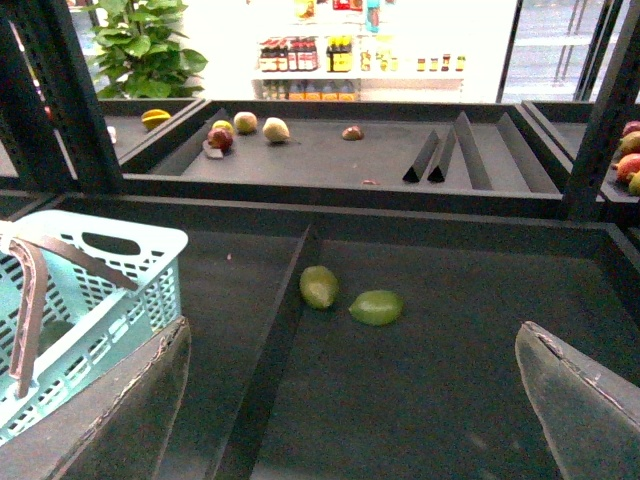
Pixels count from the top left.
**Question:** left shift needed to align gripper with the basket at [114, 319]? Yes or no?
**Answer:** Yes.

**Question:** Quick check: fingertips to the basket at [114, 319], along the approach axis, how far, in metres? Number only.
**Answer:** 0.264

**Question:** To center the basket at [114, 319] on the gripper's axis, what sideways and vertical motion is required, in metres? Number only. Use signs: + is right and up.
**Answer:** [-0.240, -0.225]

